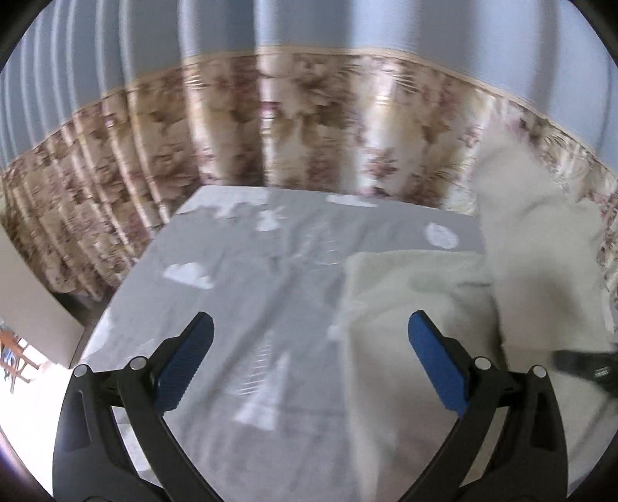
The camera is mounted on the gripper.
Is the camera more than 32 cm away from pixel 206,387? Answer yes or no.
=> no
Is the distance from the camera to pixel 329,260 greater than the distance to pixel 243,155? Answer yes or no.
=> no
Which has the larger depth value, pixel 242,317 or pixel 151,173?
=> pixel 151,173
Which is closer to the camera if you compare pixel 335,131 and pixel 371,146?
=> pixel 371,146
Any idea how far pixel 242,317 is from pixel 243,155? Measure in cm.
=> 34.0 cm
Estimate the true distance between pixel 329,260 and pixel 151,173. Measure in cm.
=> 41.7 cm
